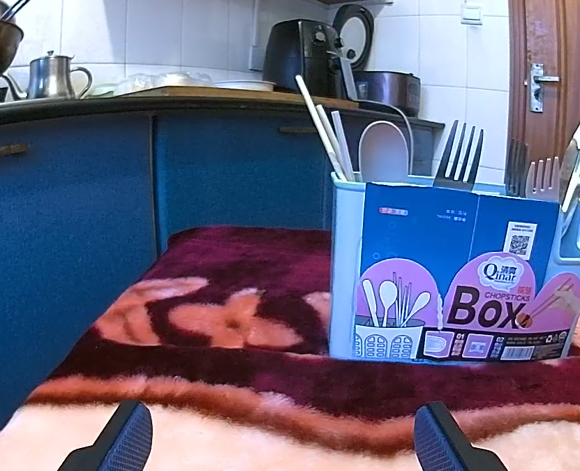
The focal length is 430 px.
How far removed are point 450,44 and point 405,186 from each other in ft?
5.046

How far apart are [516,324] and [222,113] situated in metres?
0.610

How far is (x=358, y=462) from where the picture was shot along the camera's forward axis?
17.4 centimetres

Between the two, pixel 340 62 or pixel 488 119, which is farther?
pixel 488 119

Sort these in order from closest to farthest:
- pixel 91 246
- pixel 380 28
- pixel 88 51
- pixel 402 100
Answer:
pixel 91 246 < pixel 88 51 < pixel 402 100 < pixel 380 28

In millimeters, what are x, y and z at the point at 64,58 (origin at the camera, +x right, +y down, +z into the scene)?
(-512, -426, 840)

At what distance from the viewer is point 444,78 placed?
1519mm

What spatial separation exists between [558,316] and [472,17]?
153.4 cm

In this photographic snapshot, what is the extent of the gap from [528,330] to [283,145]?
690 mm

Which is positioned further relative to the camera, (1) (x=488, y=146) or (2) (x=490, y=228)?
(1) (x=488, y=146)

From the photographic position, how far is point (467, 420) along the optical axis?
19.7 cm

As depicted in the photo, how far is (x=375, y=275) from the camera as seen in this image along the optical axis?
251 mm

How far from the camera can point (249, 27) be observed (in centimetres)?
140.9

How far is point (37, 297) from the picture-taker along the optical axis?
0.508m

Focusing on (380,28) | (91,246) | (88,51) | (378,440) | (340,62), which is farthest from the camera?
(380,28)

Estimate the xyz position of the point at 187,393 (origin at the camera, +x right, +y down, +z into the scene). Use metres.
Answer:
(-0.057, 0.087, 0.223)

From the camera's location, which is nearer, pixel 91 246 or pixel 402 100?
pixel 91 246

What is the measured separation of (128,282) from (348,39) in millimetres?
1325

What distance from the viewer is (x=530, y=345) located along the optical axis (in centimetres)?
25.7

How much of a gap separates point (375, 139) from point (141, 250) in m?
0.504

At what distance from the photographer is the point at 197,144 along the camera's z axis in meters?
0.699

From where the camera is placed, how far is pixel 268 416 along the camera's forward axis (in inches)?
8.07

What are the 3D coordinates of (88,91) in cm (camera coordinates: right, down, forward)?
(-49.1, -36.9, 94.7)
